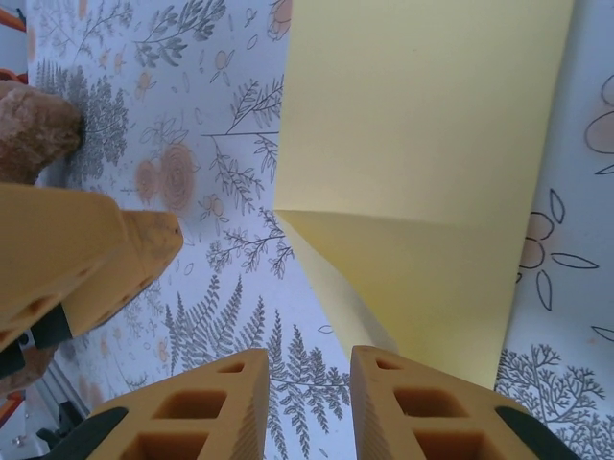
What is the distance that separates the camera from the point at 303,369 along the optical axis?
170mm

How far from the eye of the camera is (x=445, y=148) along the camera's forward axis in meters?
0.121

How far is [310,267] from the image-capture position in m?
0.163

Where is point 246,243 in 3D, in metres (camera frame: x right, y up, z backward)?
(-0.032, -0.007, -0.193)

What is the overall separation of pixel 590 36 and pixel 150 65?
243 mm

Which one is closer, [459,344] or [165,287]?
[459,344]

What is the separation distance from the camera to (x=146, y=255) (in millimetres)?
156

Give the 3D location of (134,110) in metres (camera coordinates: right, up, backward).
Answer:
(-0.124, 0.085, -0.270)

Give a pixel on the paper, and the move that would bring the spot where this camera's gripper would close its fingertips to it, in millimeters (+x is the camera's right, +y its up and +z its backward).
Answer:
[432,144], offset (40, 62, -30)

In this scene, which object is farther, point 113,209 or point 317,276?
point 317,276

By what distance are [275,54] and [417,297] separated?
0.122 m

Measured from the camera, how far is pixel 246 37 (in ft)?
0.601

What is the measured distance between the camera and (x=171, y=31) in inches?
9.05

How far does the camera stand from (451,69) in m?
0.118

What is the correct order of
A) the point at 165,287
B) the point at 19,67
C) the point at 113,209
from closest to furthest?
the point at 113,209, the point at 165,287, the point at 19,67

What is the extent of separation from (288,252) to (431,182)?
0.074 meters

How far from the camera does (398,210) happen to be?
13.3 centimetres

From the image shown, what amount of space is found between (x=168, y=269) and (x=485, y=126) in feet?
0.685
